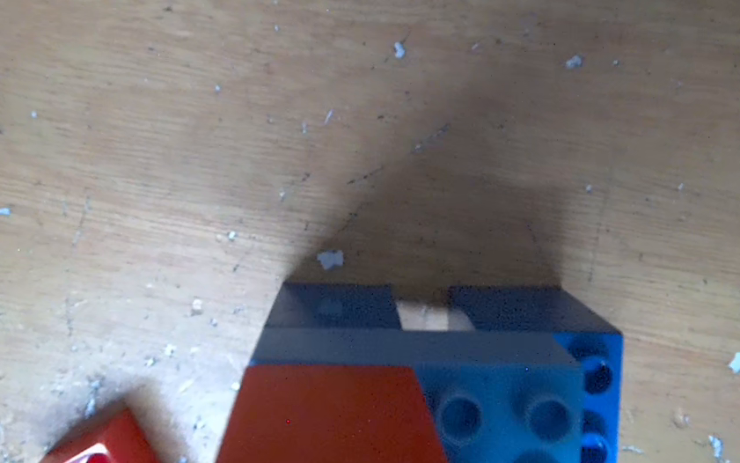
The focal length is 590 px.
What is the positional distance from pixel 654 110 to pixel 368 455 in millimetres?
127

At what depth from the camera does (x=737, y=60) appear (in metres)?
0.16

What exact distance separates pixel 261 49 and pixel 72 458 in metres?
0.11

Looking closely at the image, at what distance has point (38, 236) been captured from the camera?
0.16 metres

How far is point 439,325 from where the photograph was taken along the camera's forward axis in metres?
0.17

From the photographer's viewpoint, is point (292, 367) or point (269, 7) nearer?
point (292, 367)

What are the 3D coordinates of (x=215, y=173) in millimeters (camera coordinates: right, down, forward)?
(-44, -15, 161)

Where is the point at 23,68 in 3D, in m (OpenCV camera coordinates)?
(-0.097, -0.042, 0.154)

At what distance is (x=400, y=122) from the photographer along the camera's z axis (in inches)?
6.37

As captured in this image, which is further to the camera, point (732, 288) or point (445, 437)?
point (732, 288)

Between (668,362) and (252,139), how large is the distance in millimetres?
129

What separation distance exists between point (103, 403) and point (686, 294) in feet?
0.55

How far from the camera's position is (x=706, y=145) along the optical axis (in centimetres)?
16.7

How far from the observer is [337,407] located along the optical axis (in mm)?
93

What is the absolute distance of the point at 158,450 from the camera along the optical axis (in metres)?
0.17

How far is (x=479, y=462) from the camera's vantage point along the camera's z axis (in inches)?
4.58

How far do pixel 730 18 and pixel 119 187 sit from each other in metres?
0.17

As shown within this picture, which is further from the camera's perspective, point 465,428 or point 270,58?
point 270,58

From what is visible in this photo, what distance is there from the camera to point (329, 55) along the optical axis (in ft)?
0.52

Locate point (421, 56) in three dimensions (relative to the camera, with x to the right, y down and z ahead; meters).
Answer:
(0.013, -0.044, 0.160)

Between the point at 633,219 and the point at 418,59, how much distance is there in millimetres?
71
